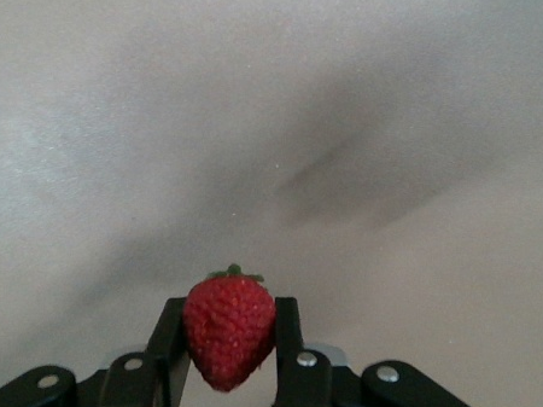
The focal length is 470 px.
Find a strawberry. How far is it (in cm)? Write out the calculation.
Location: (228, 315)
Edge pixels: (205, 280), (254, 368)
Apparent size = sqrt((254 - 205)**2 + (368 - 280)**2) = 101 px
True size ~ 3.0 cm
Depth = focal length * true size / apparent size = 470 * 3.0 / 101 = 14.0 cm
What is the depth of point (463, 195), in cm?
20.5
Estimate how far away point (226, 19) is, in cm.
18.6
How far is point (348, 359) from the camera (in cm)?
23.5
